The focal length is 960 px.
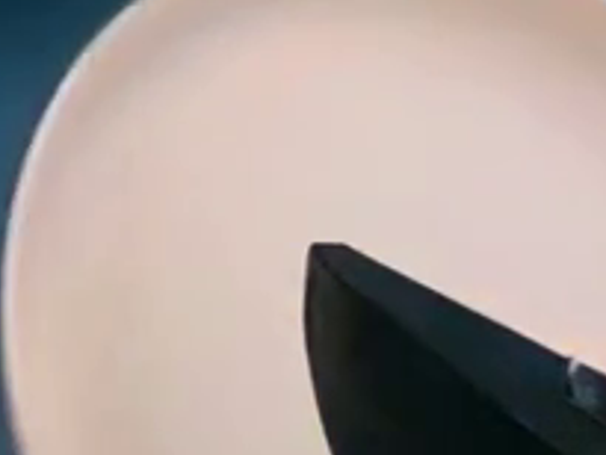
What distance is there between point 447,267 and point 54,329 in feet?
0.277

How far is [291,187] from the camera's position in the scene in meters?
0.207

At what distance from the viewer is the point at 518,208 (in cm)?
22.8

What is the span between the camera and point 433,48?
0.237 metres

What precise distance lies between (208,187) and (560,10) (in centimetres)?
9.7

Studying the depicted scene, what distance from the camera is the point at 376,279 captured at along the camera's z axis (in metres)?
0.101

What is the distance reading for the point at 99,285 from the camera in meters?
0.179

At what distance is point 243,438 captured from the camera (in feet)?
0.582

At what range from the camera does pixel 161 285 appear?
0.607ft

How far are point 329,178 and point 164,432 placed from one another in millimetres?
68

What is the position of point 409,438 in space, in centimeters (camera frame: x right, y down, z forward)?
(0.8, 1.8, 8.9)

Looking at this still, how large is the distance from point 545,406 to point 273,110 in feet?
0.472

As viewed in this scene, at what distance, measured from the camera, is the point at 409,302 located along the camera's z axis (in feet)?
0.313

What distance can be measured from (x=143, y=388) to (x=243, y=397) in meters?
0.019

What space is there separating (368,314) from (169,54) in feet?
0.378

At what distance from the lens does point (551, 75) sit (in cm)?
24.2

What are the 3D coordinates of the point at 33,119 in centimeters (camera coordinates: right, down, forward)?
(-5.4, -2.2, 19.0)

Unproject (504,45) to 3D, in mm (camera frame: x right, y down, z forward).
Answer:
(45, -43, 240)
